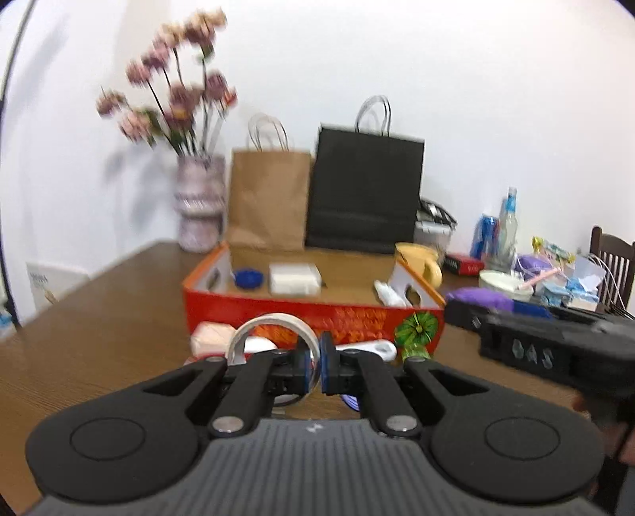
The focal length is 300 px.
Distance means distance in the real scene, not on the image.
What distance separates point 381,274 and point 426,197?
1.131 ft

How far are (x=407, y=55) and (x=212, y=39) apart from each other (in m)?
0.528

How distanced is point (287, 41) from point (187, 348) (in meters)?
0.773

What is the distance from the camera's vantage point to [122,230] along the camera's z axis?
2.590 feet

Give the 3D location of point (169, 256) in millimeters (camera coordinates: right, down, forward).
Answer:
(-348, -20, 643)

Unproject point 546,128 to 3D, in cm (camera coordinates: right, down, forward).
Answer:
(76.3, -45.2, 68.0)

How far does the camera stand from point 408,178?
0.646 m

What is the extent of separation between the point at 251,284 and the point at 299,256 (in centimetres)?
10.4

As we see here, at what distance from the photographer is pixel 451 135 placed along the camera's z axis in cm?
71.3

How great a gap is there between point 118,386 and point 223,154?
22.85 inches

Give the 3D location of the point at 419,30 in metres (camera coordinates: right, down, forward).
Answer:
(0.297, -0.671, 0.611)

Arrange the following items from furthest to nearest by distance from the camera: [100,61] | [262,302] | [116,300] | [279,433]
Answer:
[100,61] → [116,300] → [262,302] → [279,433]

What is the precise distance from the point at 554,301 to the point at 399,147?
0.496 metres

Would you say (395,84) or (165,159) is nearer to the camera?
(395,84)

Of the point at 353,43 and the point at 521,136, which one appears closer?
the point at 353,43

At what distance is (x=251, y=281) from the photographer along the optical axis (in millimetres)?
505

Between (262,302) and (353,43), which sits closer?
(262,302)

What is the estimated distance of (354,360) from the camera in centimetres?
10.1

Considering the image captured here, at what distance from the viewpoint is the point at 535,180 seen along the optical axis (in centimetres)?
74.0

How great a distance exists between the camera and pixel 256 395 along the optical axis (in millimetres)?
72

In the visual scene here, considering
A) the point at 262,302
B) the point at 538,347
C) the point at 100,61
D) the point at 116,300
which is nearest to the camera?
the point at 538,347

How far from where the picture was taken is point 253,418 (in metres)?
0.062

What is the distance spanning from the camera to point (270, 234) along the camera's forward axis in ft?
2.341
